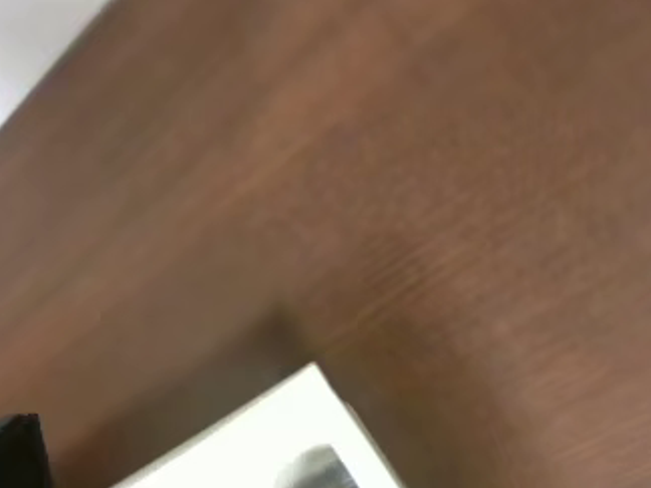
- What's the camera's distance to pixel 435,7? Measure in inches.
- About 12.3 in from the camera.
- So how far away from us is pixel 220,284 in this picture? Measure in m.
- That's 0.393 m.
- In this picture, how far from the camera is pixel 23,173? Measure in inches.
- Around 17.7 in.
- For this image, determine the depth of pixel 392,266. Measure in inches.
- Maybe 13.5 in.
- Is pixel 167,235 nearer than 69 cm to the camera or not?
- yes
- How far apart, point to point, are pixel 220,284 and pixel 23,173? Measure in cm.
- That's roughly 16.9 cm.
